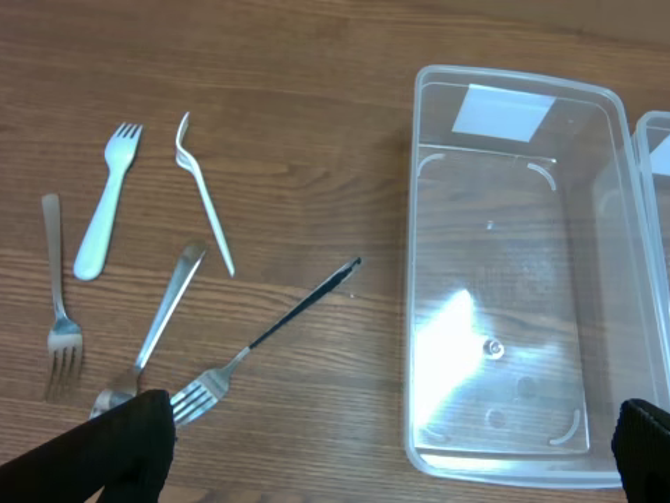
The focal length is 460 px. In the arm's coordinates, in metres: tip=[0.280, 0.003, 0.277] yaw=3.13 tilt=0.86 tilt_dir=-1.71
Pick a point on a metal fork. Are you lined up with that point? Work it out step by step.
Metal fork: pixel (204, 391)
Where the gripper would land if lowered vertically: (341, 434)
Offset right in the picture: about -0.108 m
Offset up in the picture: about 0.030 m
Picture right, in the arm's axes = (cos(yaw), sin(yaw)) = (cos(3.13), sin(3.13)) = (-1.000, 0.012)
Picture up, in the arm's axes = (-sin(yaw), cos(yaw)) = (-0.012, -1.000)
Move = offset right * picture right + offset up * picture up = -0.108 * (-1.000, 0.012) + 0.030 * (-0.012, -1.000) = (0.108, -0.031) m
New position = tip + move = (0.280, 0.003) + (0.108, -0.031) = (0.388, -0.028) m
Distance to move = sqrt(0.108^2 + (-0.031)^2) = 0.112 m
Lined up (within 0.02 m)? 0.112 >= 0.02, so no
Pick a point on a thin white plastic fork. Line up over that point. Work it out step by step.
Thin white plastic fork: pixel (186, 159)
Where the gripper would land if lowered vertically: (341, 434)
Offset right in the picture: about -0.159 m
Offset up in the picture: about 0.237 m
Picture right, in the arm's axes = (cos(yaw), sin(yaw)) = (cos(3.13), sin(3.13)) = (-1.000, 0.012)
Picture up, in the arm's axes = (-sin(yaw), cos(yaw)) = (-0.012, -1.000)
Move = offset right * picture right + offset up * picture up = -0.159 * (-1.000, 0.012) + 0.237 * (-0.012, -1.000) = (0.156, -0.239) m
New position = tip + move = (0.280, 0.003) + (0.156, -0.239) = (0.436, -0.236) m
Distance to move = sqrt(0.156^2 + (-0.239)^2) = 0.285 m
Lined up before moving (within 0.02 m)? 0.285 >= 0.02, so no
